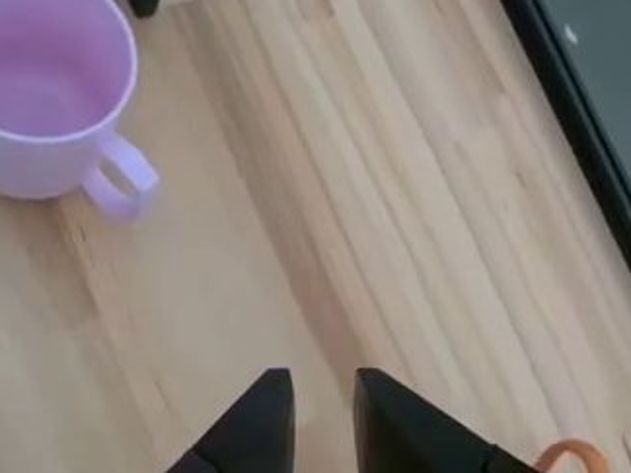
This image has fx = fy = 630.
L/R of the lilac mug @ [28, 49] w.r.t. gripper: left
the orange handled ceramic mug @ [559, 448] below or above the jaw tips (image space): below
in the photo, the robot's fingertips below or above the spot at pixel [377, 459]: above
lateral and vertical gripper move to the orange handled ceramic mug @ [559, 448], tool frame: right: 6.0 inches and down: 6.2 inches
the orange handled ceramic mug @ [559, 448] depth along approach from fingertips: 8.1 inches
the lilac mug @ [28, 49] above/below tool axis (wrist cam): up: 2.2 inches
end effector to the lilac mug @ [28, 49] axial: 9.4 inches
